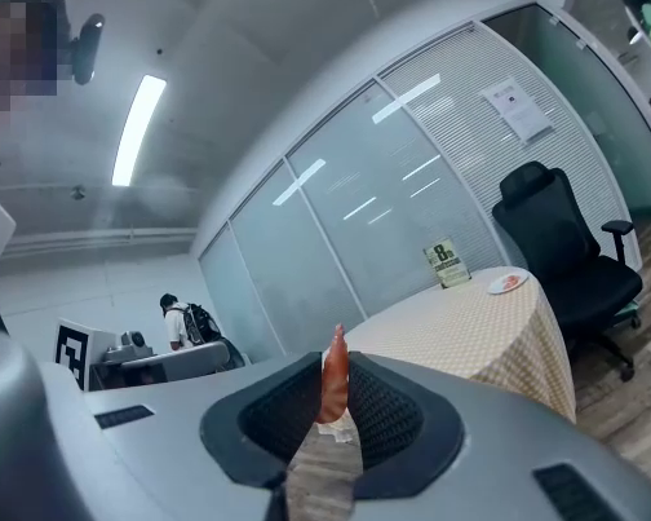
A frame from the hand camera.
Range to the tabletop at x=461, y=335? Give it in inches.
17.9 inches
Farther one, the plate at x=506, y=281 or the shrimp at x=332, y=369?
the plate
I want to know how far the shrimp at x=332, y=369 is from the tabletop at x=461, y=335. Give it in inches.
20.7 inches
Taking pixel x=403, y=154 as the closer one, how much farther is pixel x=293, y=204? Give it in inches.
20.0 inches
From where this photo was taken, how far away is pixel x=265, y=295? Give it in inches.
80.5 inches
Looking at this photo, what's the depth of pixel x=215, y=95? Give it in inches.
65.2 inches
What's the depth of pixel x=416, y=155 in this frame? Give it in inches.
46.8 inches
